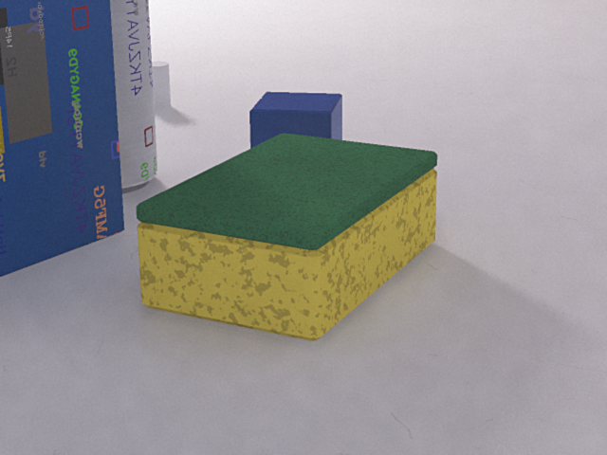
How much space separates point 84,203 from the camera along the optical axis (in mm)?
478

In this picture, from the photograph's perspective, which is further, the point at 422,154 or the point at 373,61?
the point at 373,61

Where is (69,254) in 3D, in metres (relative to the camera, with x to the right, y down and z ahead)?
(-0.093, 0.011, 0.474)

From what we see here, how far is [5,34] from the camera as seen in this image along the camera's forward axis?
1.411 feet

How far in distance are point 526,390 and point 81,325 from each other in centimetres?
15.2

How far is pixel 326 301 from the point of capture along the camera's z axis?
39.2 cm

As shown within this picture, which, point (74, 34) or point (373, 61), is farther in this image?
point (373, 61)

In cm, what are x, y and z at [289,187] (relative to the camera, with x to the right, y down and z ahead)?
(-0.5, -1.4, 42.6)

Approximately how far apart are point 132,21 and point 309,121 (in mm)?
91

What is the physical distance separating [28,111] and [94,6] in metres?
0.050

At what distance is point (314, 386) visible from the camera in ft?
1.190

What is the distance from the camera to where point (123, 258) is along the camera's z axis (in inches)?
18.47

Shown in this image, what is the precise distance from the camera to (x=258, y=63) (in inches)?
32.71

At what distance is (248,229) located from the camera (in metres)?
0.389

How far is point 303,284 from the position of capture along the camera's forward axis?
38.6 cm

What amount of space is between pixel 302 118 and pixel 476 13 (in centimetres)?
52.8

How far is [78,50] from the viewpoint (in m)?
0.459

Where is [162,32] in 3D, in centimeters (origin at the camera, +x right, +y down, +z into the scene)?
(-11.3, -15.6, 95.4)

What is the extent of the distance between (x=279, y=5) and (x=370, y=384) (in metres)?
0.765

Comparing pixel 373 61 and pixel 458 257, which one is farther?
pixel 373 61

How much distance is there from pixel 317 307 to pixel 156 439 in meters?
0.079
